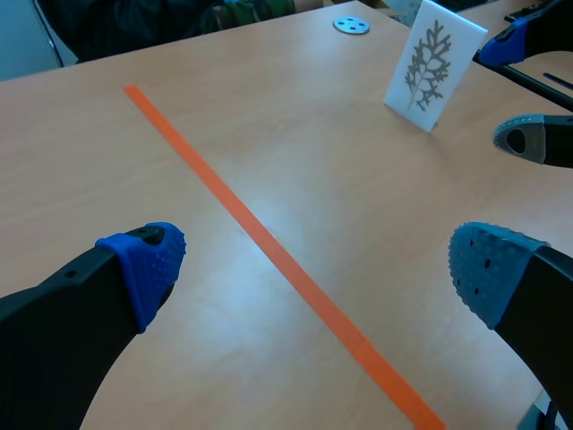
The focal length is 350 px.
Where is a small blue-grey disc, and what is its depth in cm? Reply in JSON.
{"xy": [351, 24], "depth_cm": 66.0}
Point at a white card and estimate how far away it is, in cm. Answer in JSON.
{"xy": [434, 64], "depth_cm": 43.1}
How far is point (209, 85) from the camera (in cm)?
50.4
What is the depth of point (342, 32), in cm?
64.0
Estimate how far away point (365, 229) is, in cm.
37.7
